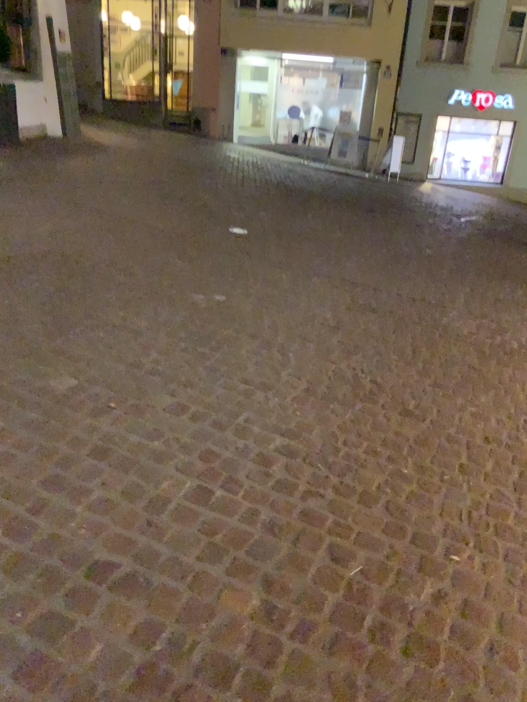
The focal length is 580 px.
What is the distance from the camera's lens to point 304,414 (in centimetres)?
258

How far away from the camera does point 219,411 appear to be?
250cm

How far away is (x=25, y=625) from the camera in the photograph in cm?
144

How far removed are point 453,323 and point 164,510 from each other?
2.80m

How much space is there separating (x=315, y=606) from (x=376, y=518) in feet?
1.54

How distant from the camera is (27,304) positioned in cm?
334

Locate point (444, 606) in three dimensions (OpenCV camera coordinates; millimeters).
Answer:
(519, 749, 1656)

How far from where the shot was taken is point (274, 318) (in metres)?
3.64

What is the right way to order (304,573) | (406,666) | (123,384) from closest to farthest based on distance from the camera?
(406,666)
(304,573)
(123,384)

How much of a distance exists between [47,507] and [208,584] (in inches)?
23.5

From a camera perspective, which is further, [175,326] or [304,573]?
[175,326]

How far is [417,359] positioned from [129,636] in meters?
2.36

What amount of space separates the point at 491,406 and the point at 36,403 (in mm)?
2151

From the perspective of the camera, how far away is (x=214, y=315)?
140 inches

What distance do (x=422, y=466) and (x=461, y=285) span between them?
3.00 metres

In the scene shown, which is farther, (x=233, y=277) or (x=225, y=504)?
(x=233, y=277)

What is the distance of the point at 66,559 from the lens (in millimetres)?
1646

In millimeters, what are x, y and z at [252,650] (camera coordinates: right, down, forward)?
(-25, 762, 1444)

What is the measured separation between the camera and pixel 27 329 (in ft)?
9.97

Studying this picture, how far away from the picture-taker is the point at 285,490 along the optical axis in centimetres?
206

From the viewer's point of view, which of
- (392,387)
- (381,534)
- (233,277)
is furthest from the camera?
(233,277)

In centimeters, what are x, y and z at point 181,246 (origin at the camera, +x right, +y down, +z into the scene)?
(-69, -82, 493)

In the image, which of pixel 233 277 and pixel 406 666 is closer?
pixel 406 666
